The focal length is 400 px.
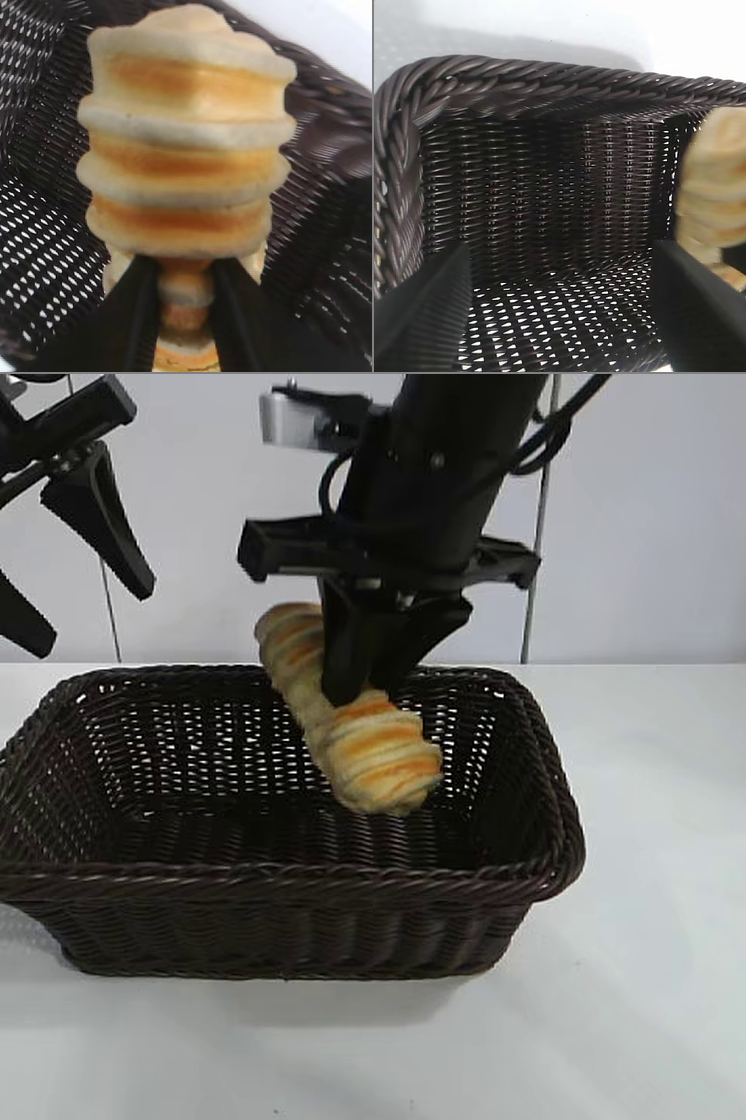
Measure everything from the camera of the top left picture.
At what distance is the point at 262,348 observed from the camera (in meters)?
0.070

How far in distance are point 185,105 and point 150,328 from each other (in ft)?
0.177

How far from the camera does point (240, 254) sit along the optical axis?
0.356 feet

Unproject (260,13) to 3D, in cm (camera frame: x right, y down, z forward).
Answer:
(4.5, -10.3, 23.8)

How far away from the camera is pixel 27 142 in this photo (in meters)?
0.268

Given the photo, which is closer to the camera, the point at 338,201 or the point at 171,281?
the point at 171,281

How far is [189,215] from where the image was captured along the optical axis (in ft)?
0.335

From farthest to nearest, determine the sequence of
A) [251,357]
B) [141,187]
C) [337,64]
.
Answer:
[337,64] > [141,187] > [251,357]

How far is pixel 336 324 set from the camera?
25.2 cm

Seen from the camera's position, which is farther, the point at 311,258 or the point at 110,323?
the point at 311,258

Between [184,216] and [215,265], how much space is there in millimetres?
16

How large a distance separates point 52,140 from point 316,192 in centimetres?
17.3

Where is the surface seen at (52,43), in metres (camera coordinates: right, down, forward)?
(-0.087, -0.093, 0.257)

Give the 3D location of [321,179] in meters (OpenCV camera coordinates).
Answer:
(0.082, -0.004, 0.245)

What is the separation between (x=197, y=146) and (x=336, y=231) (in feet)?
0.585

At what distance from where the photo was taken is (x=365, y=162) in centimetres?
23.8

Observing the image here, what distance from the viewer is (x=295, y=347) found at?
0.070 meters

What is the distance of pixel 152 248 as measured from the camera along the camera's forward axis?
0.337ft

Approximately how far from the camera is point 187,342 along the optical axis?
0.362 feet

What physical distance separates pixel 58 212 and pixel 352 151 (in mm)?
190

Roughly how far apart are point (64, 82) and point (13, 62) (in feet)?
0.113

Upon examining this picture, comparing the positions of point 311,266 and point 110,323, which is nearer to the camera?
point 110,323

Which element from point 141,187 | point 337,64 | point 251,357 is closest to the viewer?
point 251,357
